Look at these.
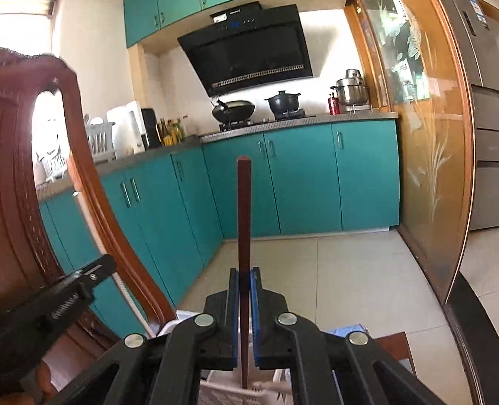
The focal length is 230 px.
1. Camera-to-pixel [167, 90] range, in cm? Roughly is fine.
Approximately 192 centimeters
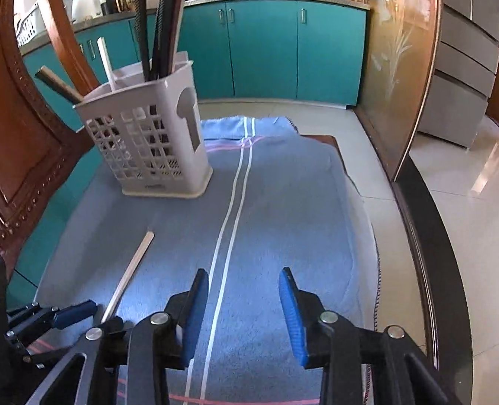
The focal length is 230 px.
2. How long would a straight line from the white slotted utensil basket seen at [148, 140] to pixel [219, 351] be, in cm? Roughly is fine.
Approximately 22 centimeters
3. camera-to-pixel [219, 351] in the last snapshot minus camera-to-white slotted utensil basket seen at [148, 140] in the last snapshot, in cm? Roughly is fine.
Approximately -7 centimeters
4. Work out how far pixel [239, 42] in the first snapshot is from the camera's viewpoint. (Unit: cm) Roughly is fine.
Approximately 141 centimeters
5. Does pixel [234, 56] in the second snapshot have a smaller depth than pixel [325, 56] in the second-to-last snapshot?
Yes
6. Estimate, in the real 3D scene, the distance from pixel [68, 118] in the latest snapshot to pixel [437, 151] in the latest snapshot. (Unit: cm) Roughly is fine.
Approximately 198 centimeters
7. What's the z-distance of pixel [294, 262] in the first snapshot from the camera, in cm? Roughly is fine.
Approximately 130 centimeters
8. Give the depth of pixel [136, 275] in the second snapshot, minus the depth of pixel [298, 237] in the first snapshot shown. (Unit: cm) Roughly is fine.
-136 centimeters
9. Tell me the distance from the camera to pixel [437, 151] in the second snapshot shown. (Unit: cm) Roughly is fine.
Approximately 113 centimeters
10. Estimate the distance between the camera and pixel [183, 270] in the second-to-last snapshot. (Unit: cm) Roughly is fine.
Approximately 115 centimeters
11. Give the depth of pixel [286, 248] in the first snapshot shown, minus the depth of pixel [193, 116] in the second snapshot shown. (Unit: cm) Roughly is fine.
122 centimeters
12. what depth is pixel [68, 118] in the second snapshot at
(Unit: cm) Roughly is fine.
Approximately 60 centimeters
